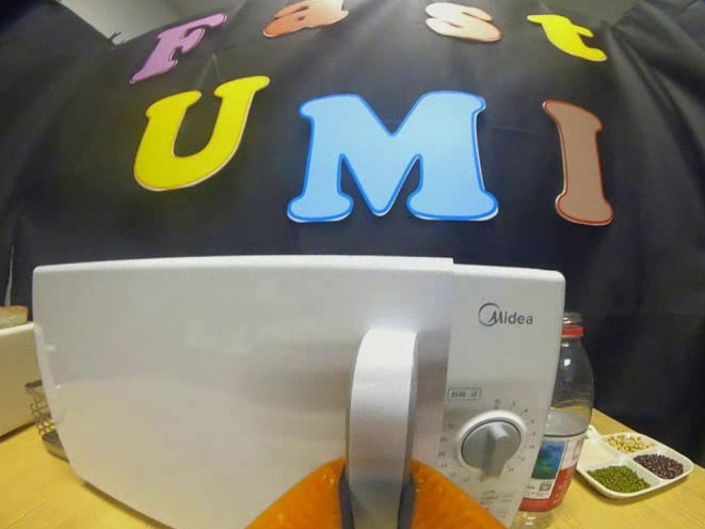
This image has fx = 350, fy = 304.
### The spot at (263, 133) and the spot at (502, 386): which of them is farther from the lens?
The spot at (263, 133).

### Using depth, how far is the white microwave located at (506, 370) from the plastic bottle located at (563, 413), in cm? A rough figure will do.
8 cm.

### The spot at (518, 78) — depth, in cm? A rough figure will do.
58 cm.

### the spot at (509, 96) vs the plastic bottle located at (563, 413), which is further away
The spot at (509, 96).

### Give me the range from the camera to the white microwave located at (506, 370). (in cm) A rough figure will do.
17 cm.

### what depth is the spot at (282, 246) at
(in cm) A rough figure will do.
58 cm.

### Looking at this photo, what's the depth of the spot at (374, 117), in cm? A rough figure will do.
59 cm.

